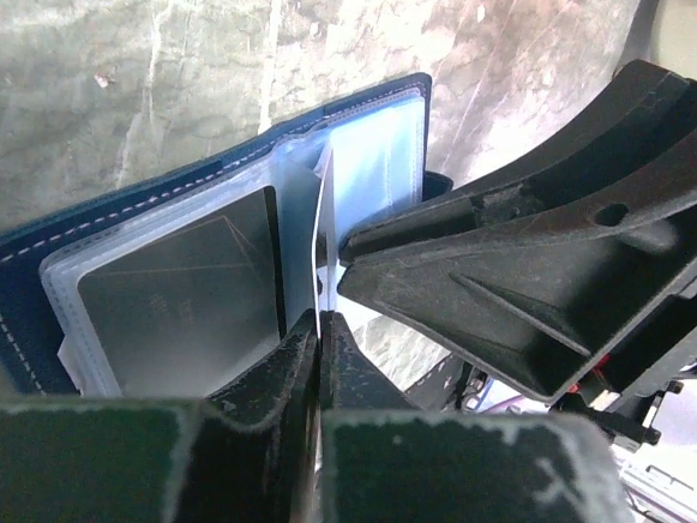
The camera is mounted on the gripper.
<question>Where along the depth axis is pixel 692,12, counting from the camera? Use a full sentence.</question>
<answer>Relative to the camera, pixel 692,12 sits at a depth of 15.4 in.</answer>
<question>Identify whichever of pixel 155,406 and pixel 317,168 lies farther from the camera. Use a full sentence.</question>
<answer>As for pixel 155,406 and pixel 317,168, the farther away is pixel 317,168.</answer>
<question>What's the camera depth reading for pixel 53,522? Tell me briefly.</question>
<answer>The image puts pixel 53,522 at a depth of 1.1 in.</answer>
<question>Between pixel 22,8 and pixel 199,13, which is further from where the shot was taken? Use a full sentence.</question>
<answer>Comparing how far pixel 199,13 and pixel 22,8 are from the camera, the farther is pixel 199,13.</answer>
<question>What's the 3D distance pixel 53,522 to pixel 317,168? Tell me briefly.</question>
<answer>The straight-line distance between pixel 53,522 and pixel 317,168 is 4.3 in.</answer>
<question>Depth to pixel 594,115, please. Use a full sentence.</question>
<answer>From the viewpoint of this photo, pixel 594,115 is 6.2 in away.</answer>
